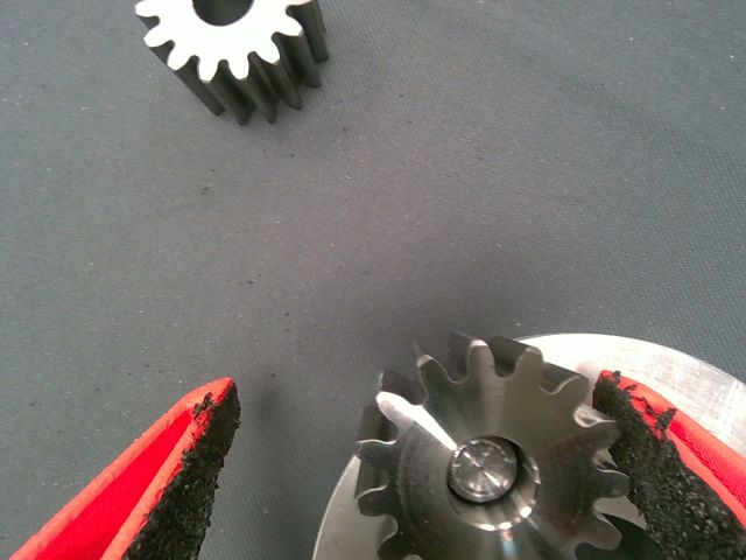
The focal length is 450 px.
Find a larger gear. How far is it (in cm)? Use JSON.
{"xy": [447, 438], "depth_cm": 8.1}
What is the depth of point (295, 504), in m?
0.120
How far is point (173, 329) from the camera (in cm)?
12.4
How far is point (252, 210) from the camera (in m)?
0.125
